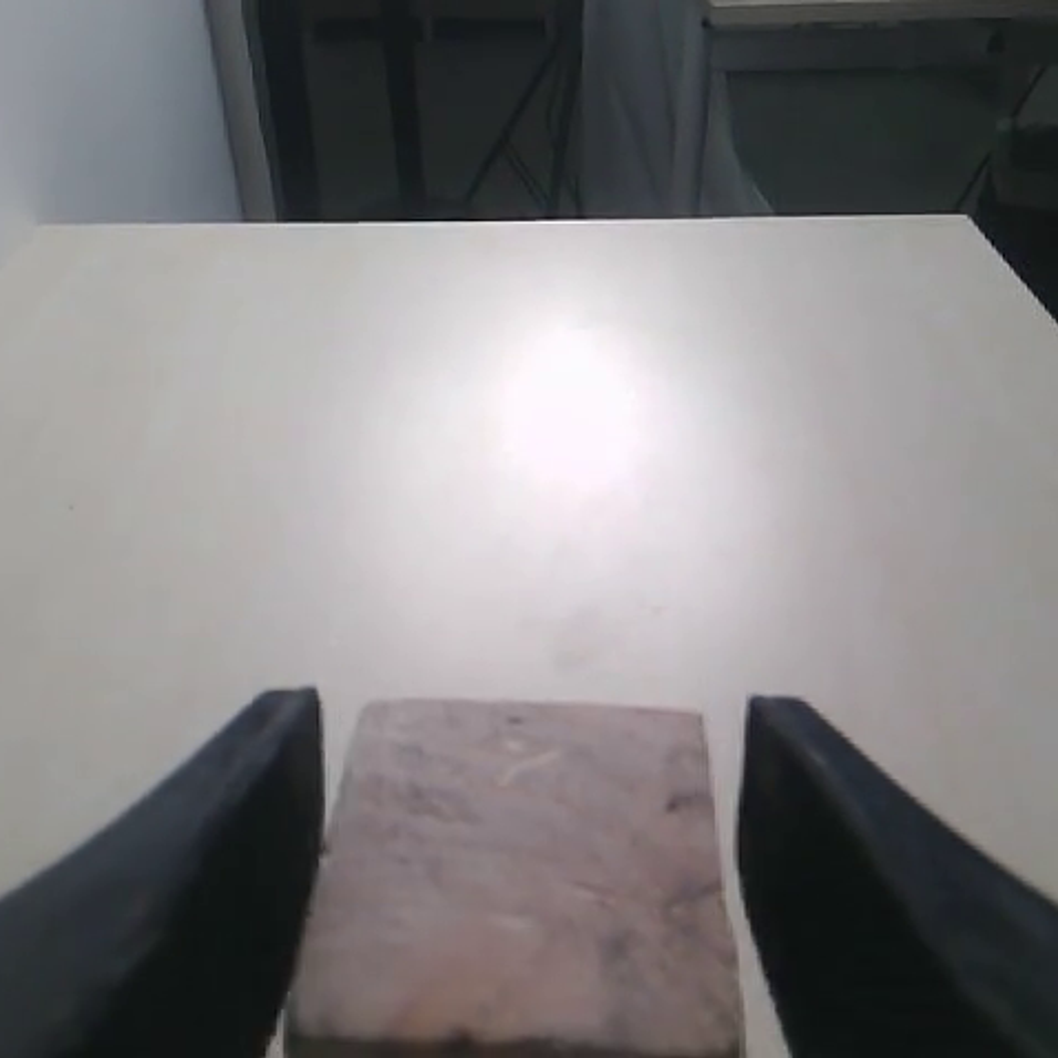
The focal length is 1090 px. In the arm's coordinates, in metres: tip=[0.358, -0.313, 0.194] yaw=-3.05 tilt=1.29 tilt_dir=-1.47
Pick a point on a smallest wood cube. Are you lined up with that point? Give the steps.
Smallest wood cube: at (527, 875)
Where the gripper would land if lowered straight down: (546, 772)
Offset right in the image ≈ -0.002 m
Offset up in the image ≈ -0.019 m
Image right, in the arm's axes = (cos(yaw), sin(yaw)) = (cos(-3.05), sin(-3.05)) = (-0.996, -0.091)
Image up, in the arm's axes = (-sin(yaw), cos(yaw)) = (0.091, -0.996)
Move = offset right * image right + offset up * image up = -0.002 * (-0.996, -0.091) + (-0.019) * (0.091, -0.996) = (0.000, 0.019) m
Goal = tip + move = (0.358, -0.313) + (0.000, 0.019) = (0.358, -0.294) m
Length of the move = sqrt(0.000^2 + 0.019^2) = 0.019 m
Lined up (within 0.02 m)? 0.019 < 0.02, so yes
